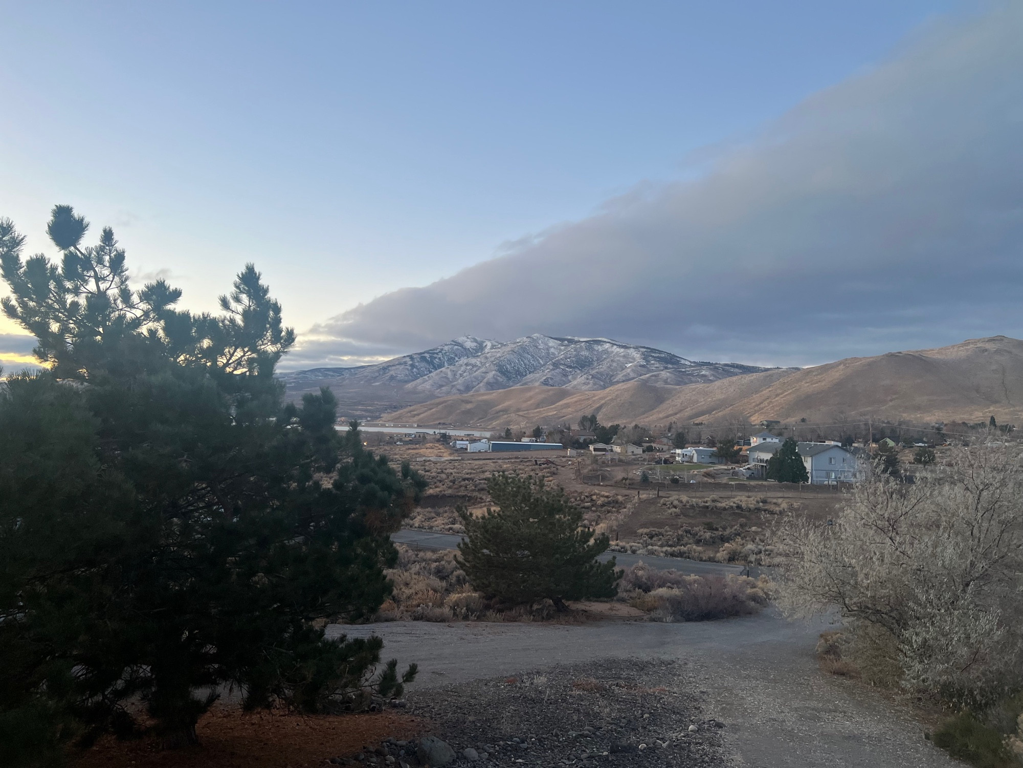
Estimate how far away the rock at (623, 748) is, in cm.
856.2
